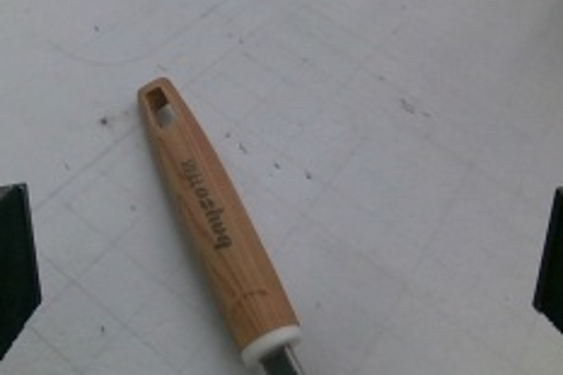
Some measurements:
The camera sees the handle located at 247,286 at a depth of 166 mm.
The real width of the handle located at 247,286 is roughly 22 mm.
